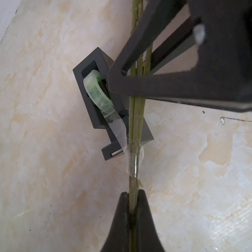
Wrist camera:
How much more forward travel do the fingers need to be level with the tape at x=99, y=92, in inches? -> about 3 in
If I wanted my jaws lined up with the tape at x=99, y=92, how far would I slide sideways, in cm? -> 3 cm left
